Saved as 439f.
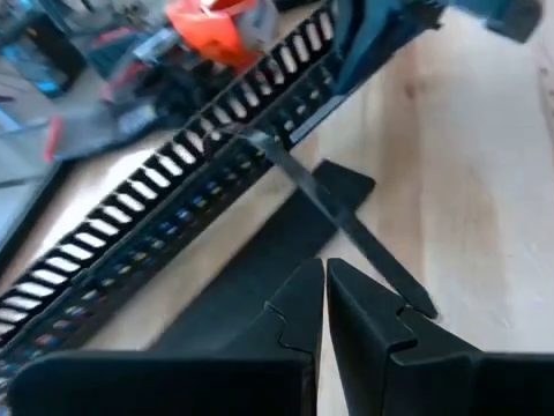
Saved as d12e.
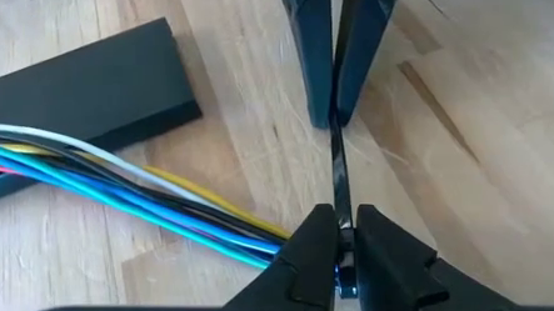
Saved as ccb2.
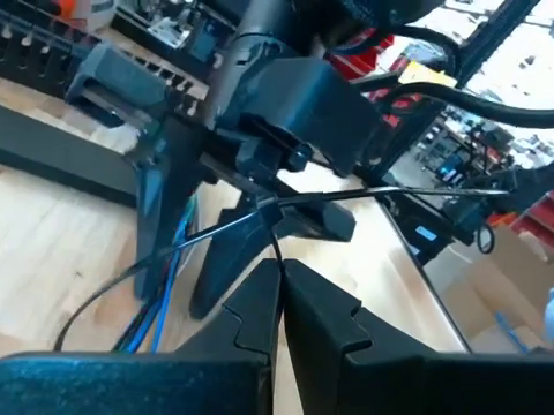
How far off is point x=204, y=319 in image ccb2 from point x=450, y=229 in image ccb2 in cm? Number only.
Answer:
63.9
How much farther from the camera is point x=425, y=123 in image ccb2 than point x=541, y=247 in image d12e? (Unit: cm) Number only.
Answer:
50.3
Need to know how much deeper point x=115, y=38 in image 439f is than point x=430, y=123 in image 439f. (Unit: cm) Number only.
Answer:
232.3
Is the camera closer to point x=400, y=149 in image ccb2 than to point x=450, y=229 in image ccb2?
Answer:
Yes
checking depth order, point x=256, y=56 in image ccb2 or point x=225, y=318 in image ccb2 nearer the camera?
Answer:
point x=225, y=318 in image ccb2
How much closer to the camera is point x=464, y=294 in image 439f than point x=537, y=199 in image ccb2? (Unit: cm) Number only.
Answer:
44.6
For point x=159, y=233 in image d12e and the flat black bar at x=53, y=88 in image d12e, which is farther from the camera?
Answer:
flat black bar at x=53, y=88 in image d12e
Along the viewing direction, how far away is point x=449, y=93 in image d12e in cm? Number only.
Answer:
13.5
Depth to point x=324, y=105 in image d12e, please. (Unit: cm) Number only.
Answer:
12.5
